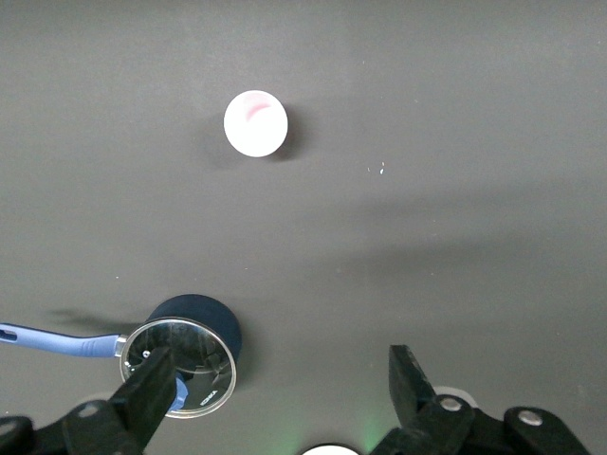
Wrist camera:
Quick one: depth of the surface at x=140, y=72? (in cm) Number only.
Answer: 49.6
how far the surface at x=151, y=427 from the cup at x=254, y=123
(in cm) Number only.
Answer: 42.0
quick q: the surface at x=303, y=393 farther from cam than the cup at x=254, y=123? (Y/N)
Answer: Y
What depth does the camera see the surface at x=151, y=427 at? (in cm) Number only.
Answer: 12.6
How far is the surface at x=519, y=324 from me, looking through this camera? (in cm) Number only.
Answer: 59.6
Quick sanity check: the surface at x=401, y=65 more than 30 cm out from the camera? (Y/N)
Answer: Y
